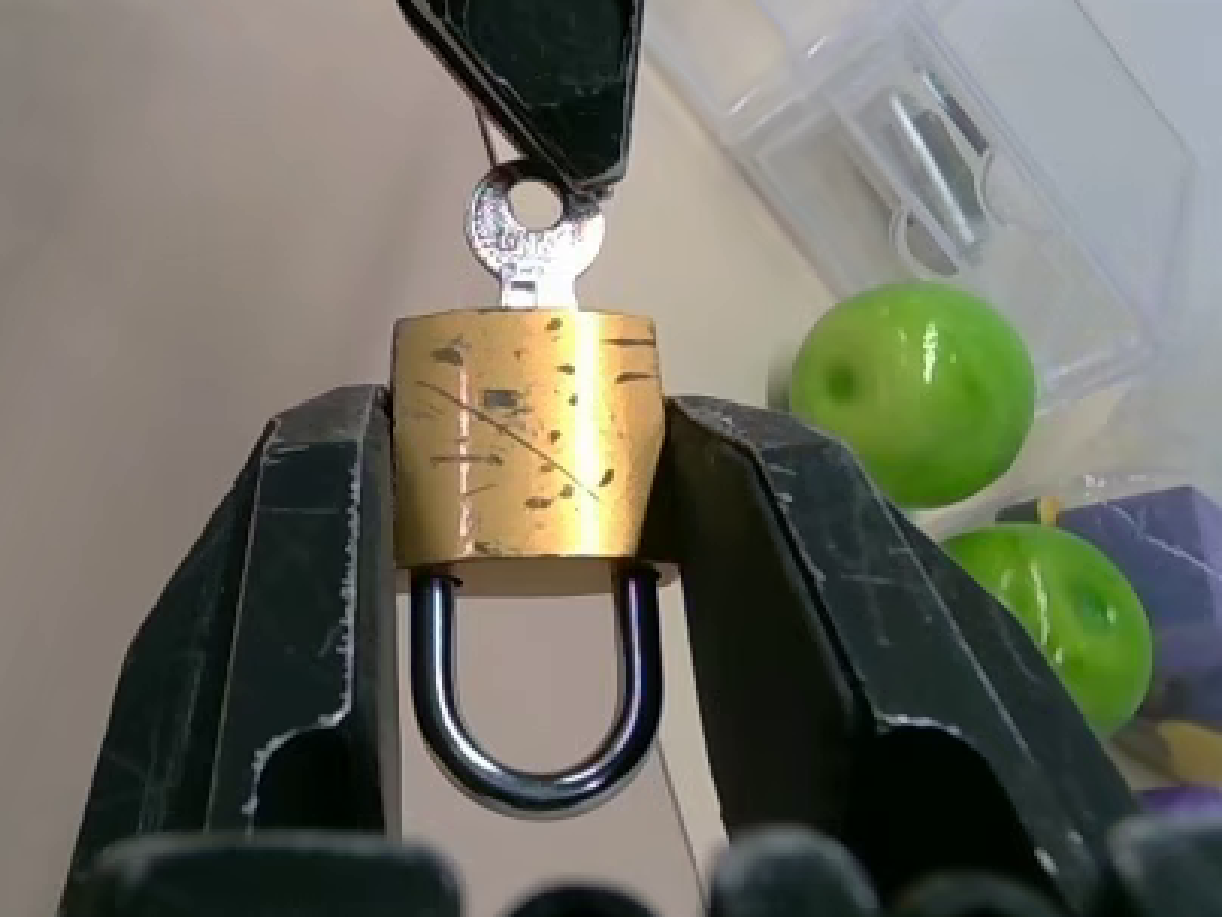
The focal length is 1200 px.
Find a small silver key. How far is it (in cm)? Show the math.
Position in the image: (521, 228)
Edges: (470, 215), (587, 265)
Apparent size = √((587 - 470)² + (265 - 215)²) = 127 px
Real size ≈ 1.2 cm
Distance from the camera = focal length · real size / apparent size = 1200 · 1.2 / 127 = 11.3 cm
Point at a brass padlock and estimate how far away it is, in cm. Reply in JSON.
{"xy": [530, 437], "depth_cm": 9.5}
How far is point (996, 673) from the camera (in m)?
0.065
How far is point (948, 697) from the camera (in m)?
0.063
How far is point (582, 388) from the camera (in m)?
0.096
